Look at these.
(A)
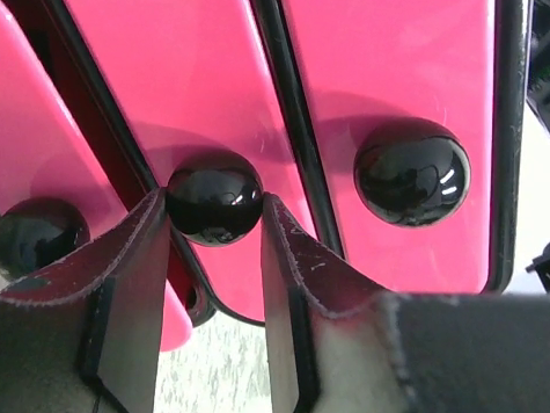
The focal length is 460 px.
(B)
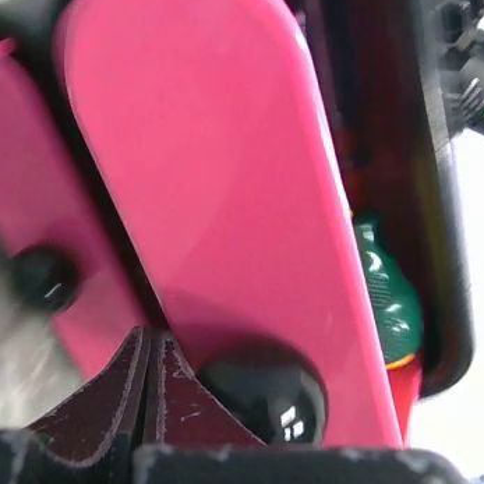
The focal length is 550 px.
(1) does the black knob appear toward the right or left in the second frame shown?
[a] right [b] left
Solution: [b] left
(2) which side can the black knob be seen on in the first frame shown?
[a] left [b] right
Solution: [b] right
